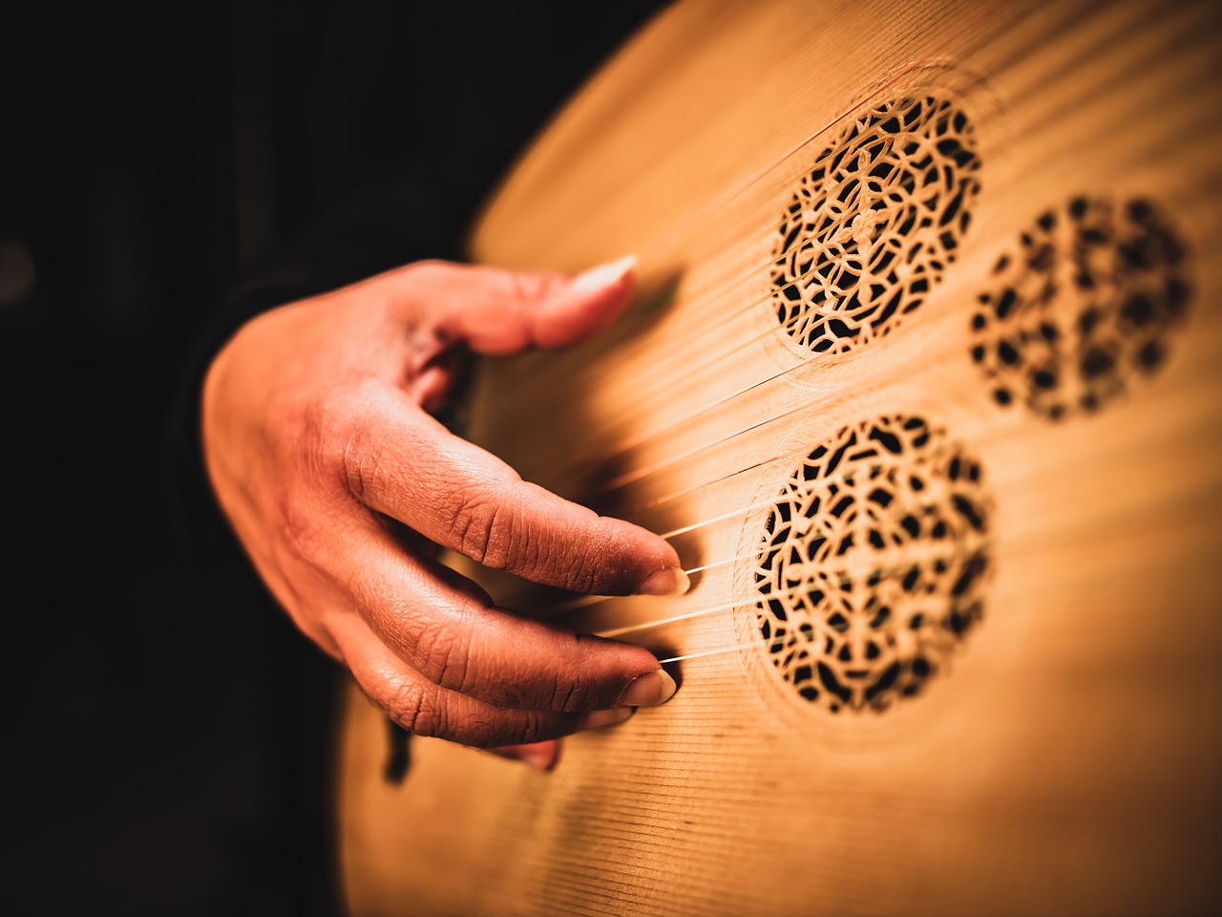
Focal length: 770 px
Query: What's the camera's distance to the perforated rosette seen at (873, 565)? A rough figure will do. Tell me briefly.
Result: Looks like 0.18m.
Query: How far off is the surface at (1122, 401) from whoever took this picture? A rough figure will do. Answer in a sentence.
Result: The surface at (1122, 401) sits about 0.15m away.
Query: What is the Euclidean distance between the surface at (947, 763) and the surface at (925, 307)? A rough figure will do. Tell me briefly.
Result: Just about 0.10m.
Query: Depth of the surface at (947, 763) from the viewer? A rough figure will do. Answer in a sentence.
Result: It's 0.16m away.
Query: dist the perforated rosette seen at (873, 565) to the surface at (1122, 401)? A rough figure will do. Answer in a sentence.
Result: I get 0.06m.
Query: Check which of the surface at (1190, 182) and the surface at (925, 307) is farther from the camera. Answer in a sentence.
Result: The surface at (925, 307) lies farther out.
